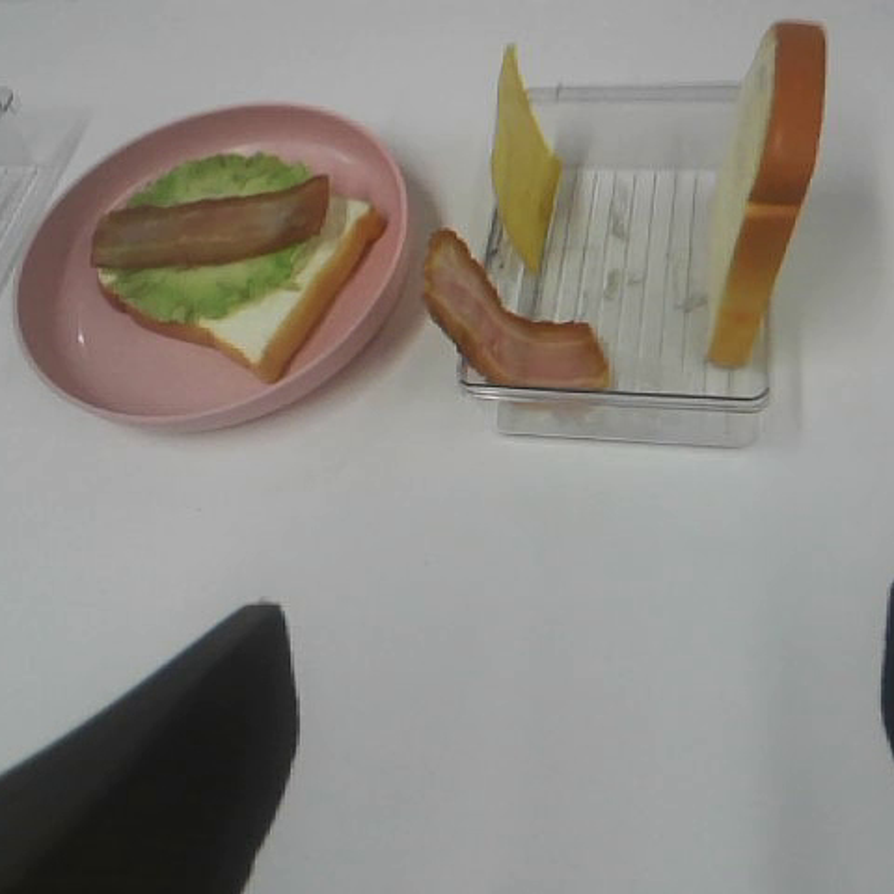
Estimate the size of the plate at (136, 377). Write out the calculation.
Actual size ≈ 19.9 cm
Opposite edges: (22, 342), (404, 199)
Apparent size = sqrt((404 - 22)^2 + (342 - 199)^2) = 408 px
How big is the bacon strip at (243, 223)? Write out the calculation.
Actual size ≈ 12.4 cm
Opposite edges: (92, 249), (325, 210)
Apparent size = sqrt((325 - 92)^2 + (249 - 210)^2) = 236 px
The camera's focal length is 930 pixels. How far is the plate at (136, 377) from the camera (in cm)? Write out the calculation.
Depth = focal length * actual size / apparent size = 930 * 19.9 / 408 = 45.4 cm
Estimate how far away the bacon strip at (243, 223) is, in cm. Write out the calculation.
Depth = focal length * actual size / apparent size = 930 * 12.4 / 236 = 48.9 cm
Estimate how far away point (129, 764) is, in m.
0.08
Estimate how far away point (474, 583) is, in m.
0.40
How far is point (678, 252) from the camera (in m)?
0.48
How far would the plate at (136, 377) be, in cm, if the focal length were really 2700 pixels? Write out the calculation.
Depth = focal length * actual size / apparent size = 2700 * 19.9 / 408 = 131.7 cm
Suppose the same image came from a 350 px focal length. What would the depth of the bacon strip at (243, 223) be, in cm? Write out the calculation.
Depth = focal length * actual size / apparent size = 350 * 12.4 / 236 = 18.4 cm
